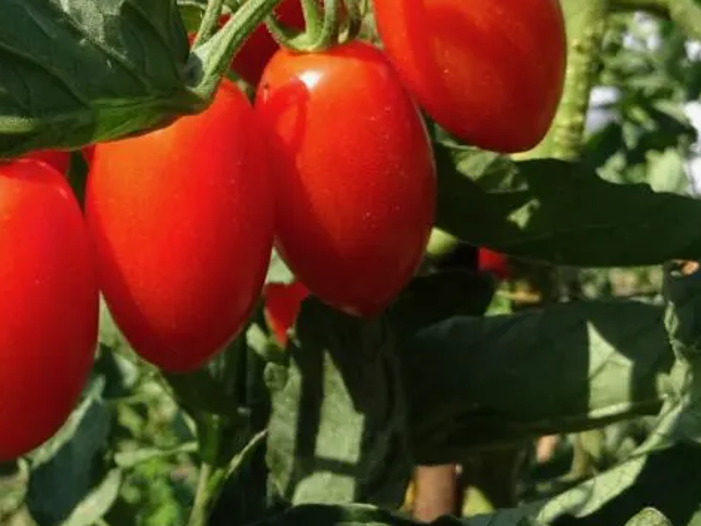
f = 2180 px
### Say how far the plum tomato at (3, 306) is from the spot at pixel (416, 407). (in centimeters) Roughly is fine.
Roughly 10 cm.

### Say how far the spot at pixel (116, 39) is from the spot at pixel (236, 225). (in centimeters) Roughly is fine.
Roughly 6 cm.

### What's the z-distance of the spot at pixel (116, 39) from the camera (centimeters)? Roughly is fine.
Roughly 27 cm.

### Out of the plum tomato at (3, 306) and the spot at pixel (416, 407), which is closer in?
The plum tomato at (3, 306).

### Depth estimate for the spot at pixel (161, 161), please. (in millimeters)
Roughly 316 mm.

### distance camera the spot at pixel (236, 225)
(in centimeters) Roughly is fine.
Roughly 32 cm.

